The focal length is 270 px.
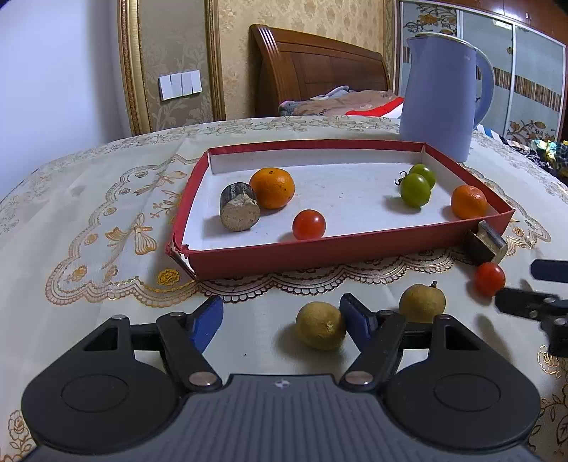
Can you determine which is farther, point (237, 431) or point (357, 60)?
point (357, 60)

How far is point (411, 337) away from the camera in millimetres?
87

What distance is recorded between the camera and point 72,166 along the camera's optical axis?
1.392 feet

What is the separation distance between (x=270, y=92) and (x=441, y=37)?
92.2cm

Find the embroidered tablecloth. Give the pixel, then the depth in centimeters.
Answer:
(89, 213), 26.6 centimeters

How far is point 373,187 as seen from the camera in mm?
291

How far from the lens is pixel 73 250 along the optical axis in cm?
21.1

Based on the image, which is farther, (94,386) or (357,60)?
(357,60)

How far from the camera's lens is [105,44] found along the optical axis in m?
0.562

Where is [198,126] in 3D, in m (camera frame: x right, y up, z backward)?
(-0.193, 0.255, -0.561)

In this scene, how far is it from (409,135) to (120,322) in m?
0.501

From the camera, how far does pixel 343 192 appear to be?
0.282 metres

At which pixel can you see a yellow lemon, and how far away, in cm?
[320, 329], 13.2 cm

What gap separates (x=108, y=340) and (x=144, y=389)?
0.132ft

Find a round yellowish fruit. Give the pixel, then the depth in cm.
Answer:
[421,304], 13.8 cm

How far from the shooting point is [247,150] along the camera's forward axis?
0.316m

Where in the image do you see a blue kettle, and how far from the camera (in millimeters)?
(438,100), 350 millimeters

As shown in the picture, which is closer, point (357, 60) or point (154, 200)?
point (154, 200)

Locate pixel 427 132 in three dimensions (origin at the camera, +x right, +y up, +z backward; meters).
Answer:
(0.255, 0.182, -0.389)

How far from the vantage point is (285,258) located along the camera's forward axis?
6.93 inches

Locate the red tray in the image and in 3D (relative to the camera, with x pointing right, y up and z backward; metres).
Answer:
(355, 249), at (0.052, -0.009, -0.181)

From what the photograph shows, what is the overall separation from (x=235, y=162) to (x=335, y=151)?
12.9cm
